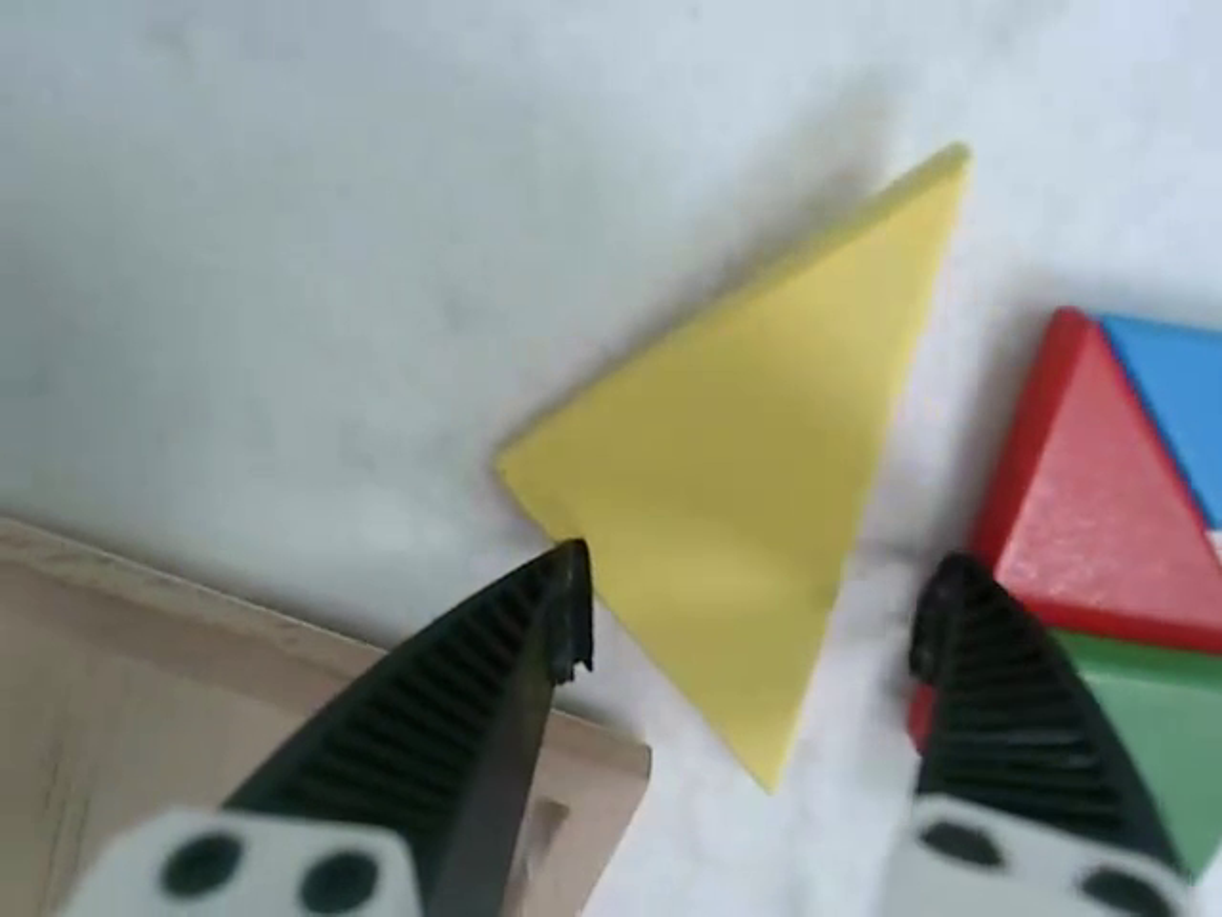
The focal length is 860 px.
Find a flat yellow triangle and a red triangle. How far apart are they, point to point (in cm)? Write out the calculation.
Flat yellow triangle: pixel (745, 421), depth ~ 12.6 cm
Red triangle: pixel (1100, 480), depth ~ 12.3 cm
Difference in the image plane ~ 5.0 cm
Depth difference = 12.6 - 12.3 = 0.3 cm
Distance = sqrt(difference in the image plane**2 + depth difference**2) = sqrt(5.0**2 + 0.3**2) = 5.0 cm
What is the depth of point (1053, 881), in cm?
7.0
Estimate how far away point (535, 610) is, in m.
0.11
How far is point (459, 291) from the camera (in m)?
0.13
